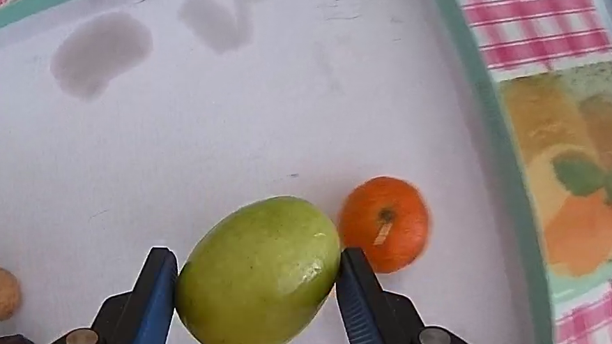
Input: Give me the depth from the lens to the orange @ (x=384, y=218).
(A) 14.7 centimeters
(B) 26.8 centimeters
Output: A
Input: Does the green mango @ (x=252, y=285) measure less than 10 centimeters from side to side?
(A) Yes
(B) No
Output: A
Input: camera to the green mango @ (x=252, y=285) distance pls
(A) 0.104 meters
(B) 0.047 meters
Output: A
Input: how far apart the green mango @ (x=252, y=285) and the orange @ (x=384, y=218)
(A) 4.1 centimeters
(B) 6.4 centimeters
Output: B
